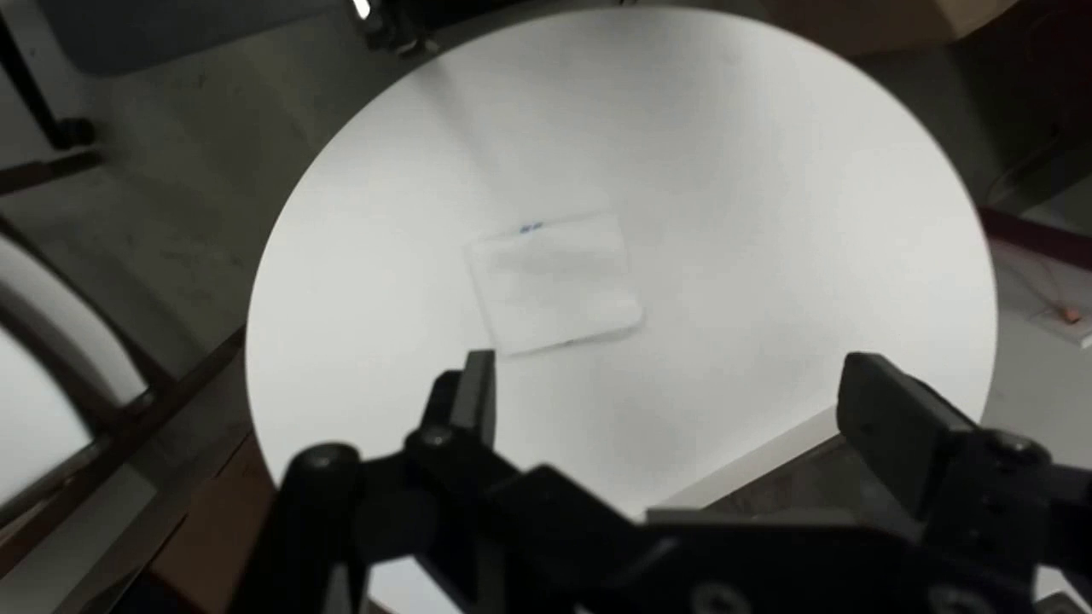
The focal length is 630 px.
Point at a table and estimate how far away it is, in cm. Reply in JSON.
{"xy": [819, 214], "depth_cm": 70.8}
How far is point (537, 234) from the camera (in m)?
0.703
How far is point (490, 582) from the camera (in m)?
0.098
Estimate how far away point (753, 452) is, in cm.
78.0
